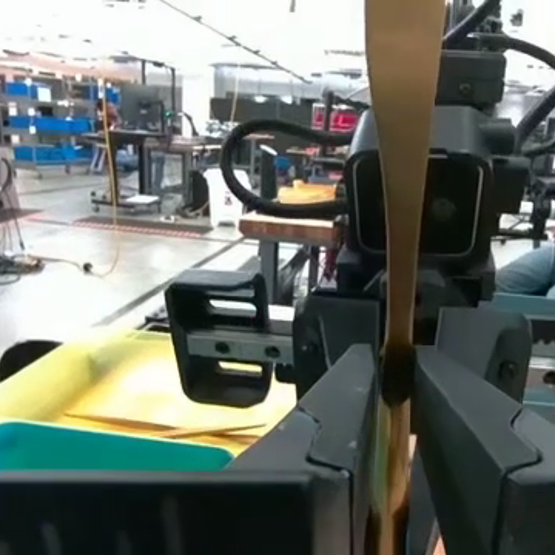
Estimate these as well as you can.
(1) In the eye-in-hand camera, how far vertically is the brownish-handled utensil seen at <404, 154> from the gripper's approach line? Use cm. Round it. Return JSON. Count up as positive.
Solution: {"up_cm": 5}
